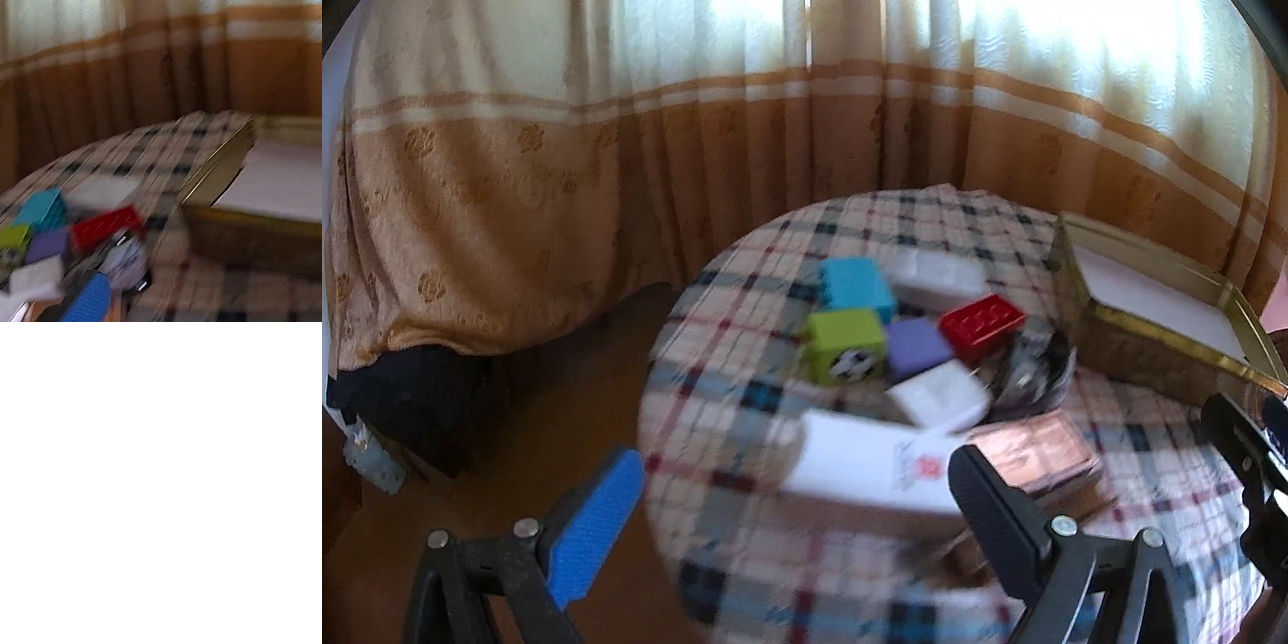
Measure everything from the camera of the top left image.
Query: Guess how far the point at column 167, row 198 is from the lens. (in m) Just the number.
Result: 0.335
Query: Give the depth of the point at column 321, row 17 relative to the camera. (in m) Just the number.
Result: 0.421
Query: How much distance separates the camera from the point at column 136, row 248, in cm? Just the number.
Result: 21.5
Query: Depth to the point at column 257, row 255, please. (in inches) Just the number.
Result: 8.0
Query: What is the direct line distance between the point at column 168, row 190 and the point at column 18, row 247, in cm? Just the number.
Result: 17.4
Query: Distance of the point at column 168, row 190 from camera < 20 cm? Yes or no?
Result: No.
